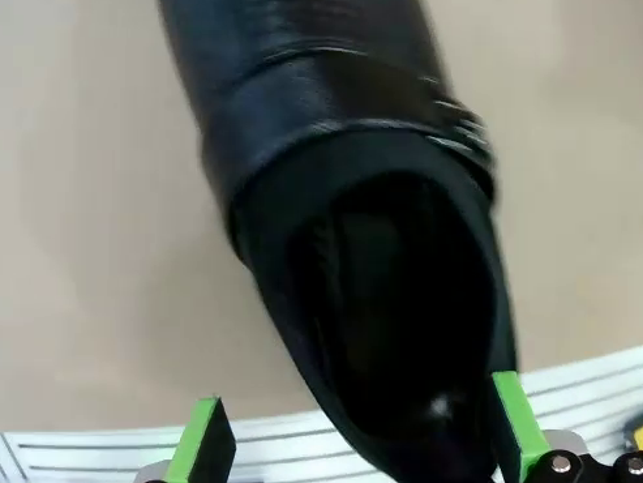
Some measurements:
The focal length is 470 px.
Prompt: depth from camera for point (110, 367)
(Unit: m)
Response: 0.21 metres

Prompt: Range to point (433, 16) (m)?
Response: 0.18 metres

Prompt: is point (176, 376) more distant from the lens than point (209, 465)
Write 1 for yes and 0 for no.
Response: 1

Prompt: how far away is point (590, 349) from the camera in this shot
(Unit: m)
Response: 0.24 metres

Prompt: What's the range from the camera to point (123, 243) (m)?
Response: 0.19 metres

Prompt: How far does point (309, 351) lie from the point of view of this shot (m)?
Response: 0.12 metres

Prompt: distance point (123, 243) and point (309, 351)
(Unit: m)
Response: 0.11 metres

